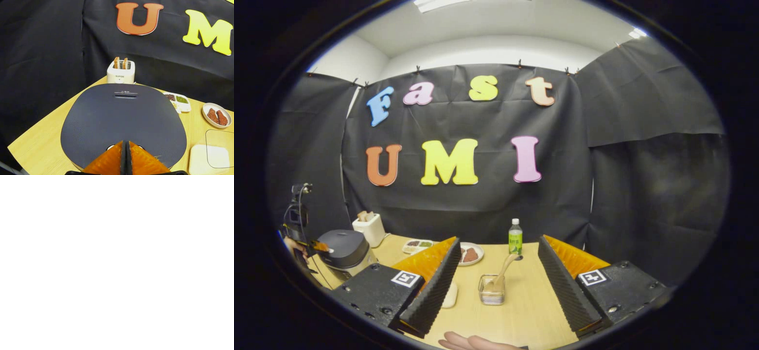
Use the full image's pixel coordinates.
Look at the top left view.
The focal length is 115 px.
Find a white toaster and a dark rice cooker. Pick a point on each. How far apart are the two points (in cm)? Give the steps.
White toaster: pixel (120, 72), depth ≈ 44.6 cm
Dark rice cooker: pixel (123, 117), depth ≈ 18.2 cm
Gap across the image ≈ 14.9 cm
Depth gap = 44.6 − 18.2 = 26.4 cm
Total distance = √(gap across the image² + depth gap²) = √(14.9² + 26.4²) = 30.3 cm
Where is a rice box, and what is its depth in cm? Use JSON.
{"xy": [209, 156], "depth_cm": 26.6}
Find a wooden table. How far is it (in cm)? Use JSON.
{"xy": [44, 153], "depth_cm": 23.2}
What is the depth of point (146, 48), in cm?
62.1
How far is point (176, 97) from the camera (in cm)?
57.6
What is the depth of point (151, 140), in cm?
14.7
